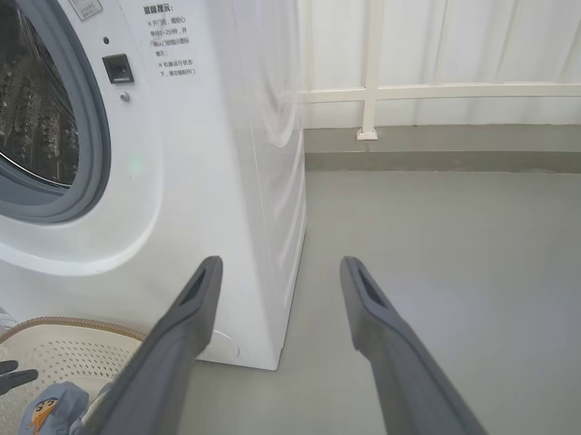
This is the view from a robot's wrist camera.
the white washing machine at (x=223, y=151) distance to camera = 246 mm
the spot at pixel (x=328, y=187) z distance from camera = 970 mm
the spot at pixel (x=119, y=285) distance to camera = 387 mm
